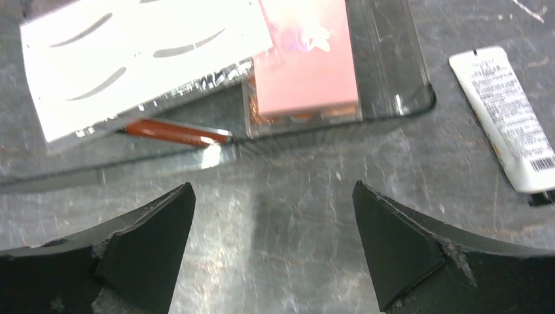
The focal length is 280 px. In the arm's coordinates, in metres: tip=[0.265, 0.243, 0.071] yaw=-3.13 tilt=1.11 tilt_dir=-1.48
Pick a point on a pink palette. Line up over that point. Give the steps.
Pink palette: at (311, 83)
Where the gripper would land: (286, 198)
Gap right in the image ≈ 0.022 m
Gap up in the image ≈ 0.053 m
Image right, in the arm's axes = (cos(yaw), sin(yaw)) = (cos(-3.13), sin(-3.13)) = (-1.000, -0.012)
Image up, in the arm's axes = (-sin(yaw), cos(yaw)) = (0.012, -1.000)
Move = gap right * image right + gap up * image up = 0.022 * (-1.000, -0.012) + 0.053 * (0.012, -1.000) = (-0.021, -0.053) m
Target = tip + move = (0.265, 0.243) + (-0.021, -0.053) = (0.244, 0.190) m
Distance to move = sqrt((-0.021)^2 + (-0.053)^2) = 0.057 m
Lined up already (within 0.02 m)? 0.057 >= 0.02, so no
